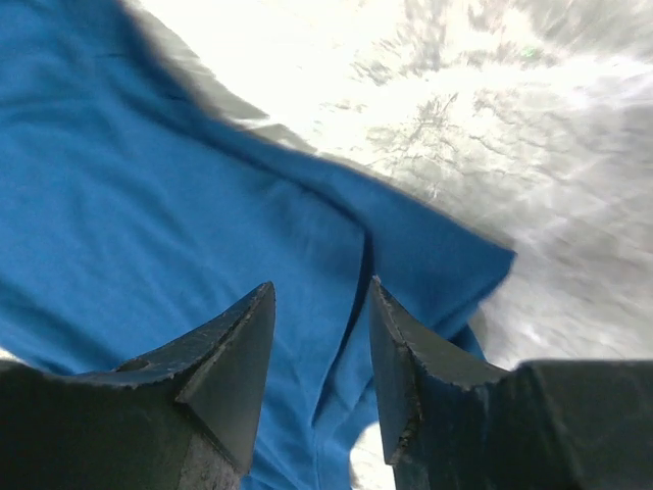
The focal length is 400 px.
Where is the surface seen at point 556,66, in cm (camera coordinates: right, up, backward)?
(7.6, 6.0, -13.6)

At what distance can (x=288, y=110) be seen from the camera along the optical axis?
17.2cm

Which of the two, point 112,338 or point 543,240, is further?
point 112,338

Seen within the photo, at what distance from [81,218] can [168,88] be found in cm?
11.5

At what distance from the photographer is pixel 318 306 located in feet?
0.677

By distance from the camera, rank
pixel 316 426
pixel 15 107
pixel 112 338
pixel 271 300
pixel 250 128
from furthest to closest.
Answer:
1. pixel 112 338
2. pixel 316 426
3. pixel 15 107
4. pixel 250 128
5. pixel 271 300

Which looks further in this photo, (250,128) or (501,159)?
(250,128)

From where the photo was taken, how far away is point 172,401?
2.37 inches

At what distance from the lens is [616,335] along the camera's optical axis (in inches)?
7.08

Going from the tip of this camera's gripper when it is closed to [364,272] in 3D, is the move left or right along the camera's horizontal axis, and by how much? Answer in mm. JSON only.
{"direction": "right", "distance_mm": 20}

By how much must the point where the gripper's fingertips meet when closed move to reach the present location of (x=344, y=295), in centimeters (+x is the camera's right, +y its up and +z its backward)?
(1.0, -0.8, -5.0)

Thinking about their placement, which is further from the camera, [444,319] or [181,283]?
[181,283]

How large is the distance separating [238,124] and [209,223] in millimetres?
55

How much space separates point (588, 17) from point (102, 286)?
0.294 metres

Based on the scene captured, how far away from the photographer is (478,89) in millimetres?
147

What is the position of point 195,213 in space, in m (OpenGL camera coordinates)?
(-0.072, 0.015, -0.208)

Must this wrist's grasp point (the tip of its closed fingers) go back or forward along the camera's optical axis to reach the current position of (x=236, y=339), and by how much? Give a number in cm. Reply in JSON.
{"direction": "back", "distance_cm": 5.4}

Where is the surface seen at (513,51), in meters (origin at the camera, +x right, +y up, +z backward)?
(0.062, 0.066, -0.138)

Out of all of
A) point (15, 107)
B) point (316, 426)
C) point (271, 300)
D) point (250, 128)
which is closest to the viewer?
point (271, 300)

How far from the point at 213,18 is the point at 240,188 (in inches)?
2.83

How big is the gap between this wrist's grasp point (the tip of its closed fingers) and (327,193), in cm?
5.3

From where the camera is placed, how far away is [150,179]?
0.207 m

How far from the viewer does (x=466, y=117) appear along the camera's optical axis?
0.153m

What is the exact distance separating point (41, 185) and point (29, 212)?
3.0cm

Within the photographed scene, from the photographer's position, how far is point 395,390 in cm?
8.4

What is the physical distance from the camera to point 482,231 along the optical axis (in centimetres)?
17.4

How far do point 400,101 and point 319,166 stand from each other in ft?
0.146
